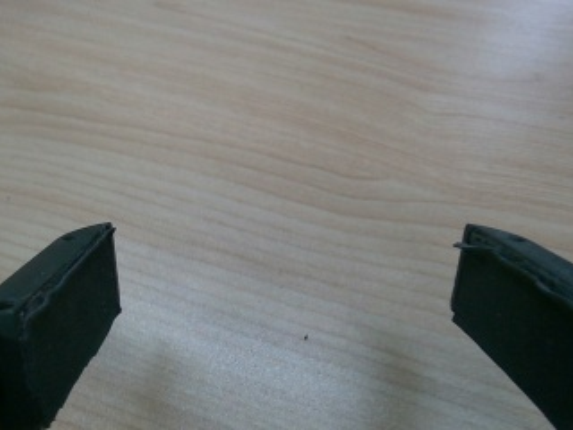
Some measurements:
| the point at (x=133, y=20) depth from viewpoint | 21.5 centimetres |
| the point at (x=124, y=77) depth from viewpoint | 18.5 centimetres |
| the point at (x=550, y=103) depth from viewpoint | 19.3 centimetres |
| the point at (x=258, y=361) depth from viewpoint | 11.6 centimetres |
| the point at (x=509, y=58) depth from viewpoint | 21.2 centimetres |
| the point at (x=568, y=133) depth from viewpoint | 18.2 centimetres |
